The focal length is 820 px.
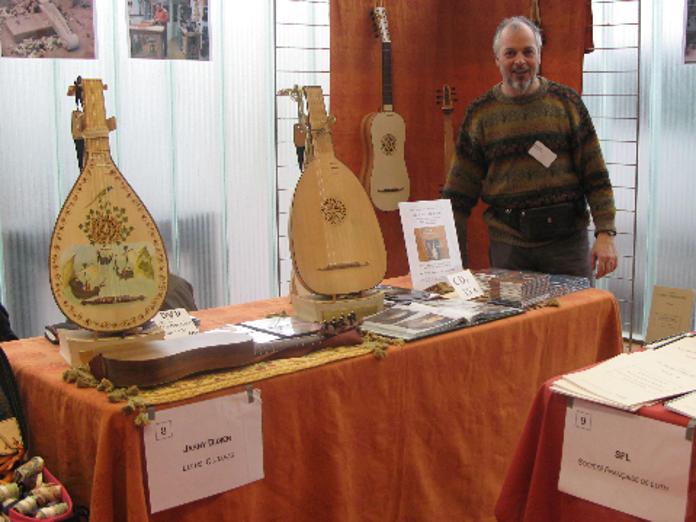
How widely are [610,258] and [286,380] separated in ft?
4.16

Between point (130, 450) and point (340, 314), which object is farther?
point (340, 314)

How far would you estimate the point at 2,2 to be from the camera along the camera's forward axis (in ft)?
8.98

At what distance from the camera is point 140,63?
3.04 meters

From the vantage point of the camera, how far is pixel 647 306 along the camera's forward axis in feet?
11.0

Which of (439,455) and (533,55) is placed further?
(533,55)

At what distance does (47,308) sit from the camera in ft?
9.83

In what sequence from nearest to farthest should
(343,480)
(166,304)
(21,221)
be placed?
(343,480) → (166,304) → (21,221)

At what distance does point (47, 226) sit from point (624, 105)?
227cm

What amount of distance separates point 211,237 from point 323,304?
1.59 metres

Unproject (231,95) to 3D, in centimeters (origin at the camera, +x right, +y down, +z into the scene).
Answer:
(-46, -66, 329)

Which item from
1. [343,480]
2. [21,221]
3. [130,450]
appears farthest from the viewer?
[21,221]

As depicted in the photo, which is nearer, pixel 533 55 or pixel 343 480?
pixel 343 480

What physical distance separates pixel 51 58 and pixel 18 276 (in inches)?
30.1

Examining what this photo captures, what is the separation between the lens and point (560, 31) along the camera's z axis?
2.89 m

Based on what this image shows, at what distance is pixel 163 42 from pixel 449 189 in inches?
49.0

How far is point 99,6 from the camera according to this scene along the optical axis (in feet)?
9.59

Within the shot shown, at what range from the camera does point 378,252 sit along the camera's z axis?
190 centimetres

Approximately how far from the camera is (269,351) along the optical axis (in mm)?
1598

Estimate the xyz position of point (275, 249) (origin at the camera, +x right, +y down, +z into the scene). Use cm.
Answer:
(-31, -5, 350)

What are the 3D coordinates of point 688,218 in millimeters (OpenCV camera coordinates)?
(1335, -165, 3182)

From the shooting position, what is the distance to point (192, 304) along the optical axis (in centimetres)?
231

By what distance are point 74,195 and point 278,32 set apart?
2.10 m
